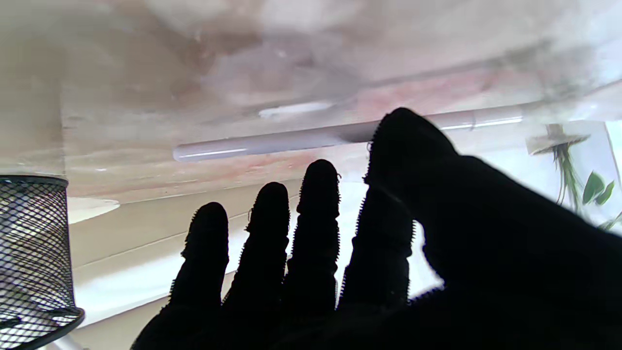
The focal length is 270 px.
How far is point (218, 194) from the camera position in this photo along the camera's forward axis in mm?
429

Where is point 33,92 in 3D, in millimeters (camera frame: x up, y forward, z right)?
(24, 76, -79)

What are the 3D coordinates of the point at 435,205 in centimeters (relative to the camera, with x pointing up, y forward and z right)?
(-0.7, 6.1, 3.1)

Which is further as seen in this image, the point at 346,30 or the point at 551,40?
the point at 551,40

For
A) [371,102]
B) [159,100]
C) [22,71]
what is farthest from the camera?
[371,102]

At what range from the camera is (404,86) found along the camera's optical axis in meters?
0.126

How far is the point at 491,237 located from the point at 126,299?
0.420 metres

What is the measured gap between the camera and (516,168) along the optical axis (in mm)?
581

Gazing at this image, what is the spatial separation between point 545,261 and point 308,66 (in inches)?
3.15

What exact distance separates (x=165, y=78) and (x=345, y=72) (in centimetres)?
6.2

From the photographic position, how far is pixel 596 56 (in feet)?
0.419

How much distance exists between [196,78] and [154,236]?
35.4 cm

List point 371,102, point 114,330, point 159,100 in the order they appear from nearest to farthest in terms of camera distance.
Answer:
point 159,100
point 371,102
point 114,330

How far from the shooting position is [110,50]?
2.55 inches

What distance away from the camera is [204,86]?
92 mm

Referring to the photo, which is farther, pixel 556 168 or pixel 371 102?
pixel 556 168

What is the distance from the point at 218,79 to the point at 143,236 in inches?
14.09

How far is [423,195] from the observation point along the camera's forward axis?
6.4 cm

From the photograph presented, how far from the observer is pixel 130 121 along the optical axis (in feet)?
0.367

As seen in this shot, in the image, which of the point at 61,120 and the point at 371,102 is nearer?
the point at 61,120

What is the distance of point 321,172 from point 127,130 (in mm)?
94

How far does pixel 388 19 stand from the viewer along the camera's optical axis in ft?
0.236

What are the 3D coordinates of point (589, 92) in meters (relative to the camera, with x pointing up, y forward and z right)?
(0.065, 0.206, 0.229)
